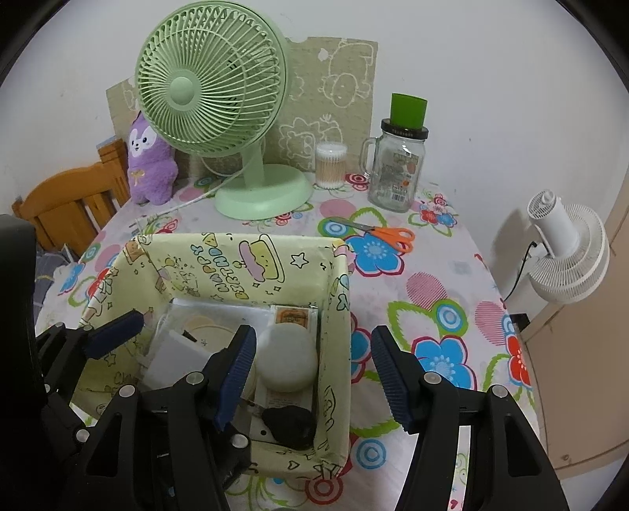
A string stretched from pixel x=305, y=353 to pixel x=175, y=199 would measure 41.8 centimeters.
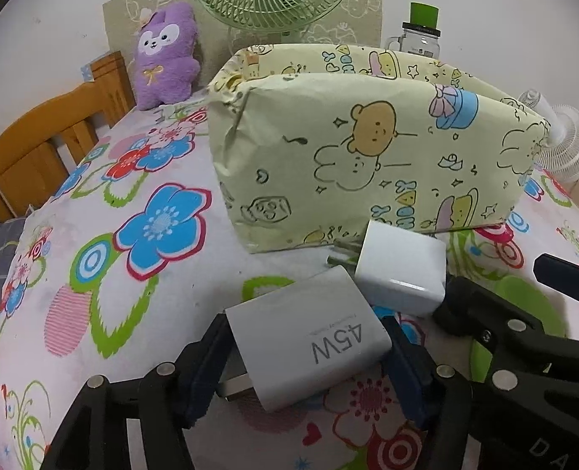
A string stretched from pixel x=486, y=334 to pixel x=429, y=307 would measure 4.4 centimeters.
